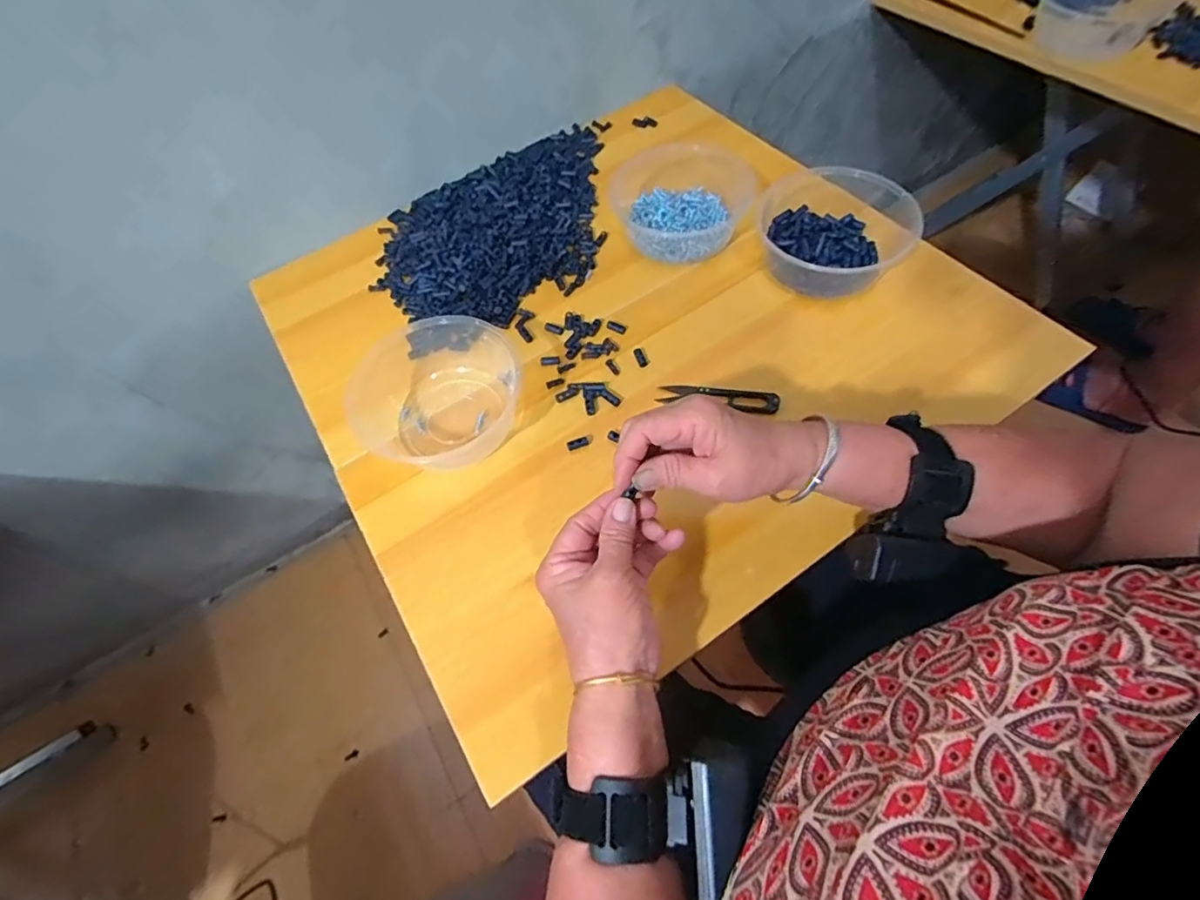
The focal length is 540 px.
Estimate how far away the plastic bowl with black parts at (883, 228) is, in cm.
52.6
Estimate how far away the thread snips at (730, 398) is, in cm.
46.3
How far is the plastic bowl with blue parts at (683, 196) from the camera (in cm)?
56.2
